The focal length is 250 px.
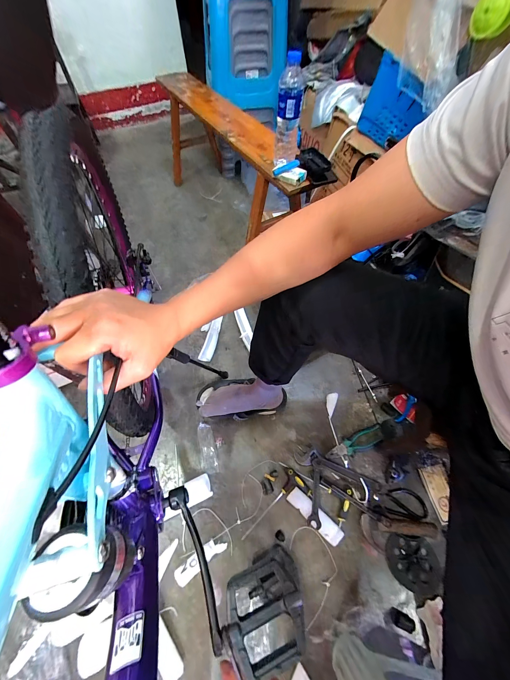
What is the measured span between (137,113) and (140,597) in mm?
2295

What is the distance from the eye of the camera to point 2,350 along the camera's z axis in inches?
5.71

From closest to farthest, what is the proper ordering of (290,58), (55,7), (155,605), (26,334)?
(26,334) → (155,605) → (290,58) → (55,7)

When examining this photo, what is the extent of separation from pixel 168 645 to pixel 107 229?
99.3 centimetres

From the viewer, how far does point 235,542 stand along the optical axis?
0.61m

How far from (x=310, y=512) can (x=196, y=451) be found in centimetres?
34.7

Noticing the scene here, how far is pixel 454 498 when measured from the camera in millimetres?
449

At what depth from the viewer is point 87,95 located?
55.40 inches

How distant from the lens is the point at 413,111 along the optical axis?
0.71 metres

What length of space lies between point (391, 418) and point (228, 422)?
50.3 cm

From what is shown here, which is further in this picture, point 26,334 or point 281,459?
point 281,459

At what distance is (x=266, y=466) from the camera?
0.70 meters

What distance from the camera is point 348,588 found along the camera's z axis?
1.879 ft

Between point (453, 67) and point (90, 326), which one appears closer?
point (90, 326)

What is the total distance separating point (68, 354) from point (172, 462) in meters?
0.60

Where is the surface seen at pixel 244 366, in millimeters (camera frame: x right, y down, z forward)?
(-36, 93, 860)

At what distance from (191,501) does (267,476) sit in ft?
0.68

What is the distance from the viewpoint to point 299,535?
2.026 ft

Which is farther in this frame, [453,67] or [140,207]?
[140,207]

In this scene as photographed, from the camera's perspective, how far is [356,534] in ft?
2.03

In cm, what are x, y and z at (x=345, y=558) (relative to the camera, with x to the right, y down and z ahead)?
(22.0, 53.0, 59.4)

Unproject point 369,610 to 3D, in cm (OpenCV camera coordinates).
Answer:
(25.7, 60.8, 55.2)

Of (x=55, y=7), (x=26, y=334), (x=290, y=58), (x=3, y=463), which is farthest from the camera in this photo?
(x=55, y=7)
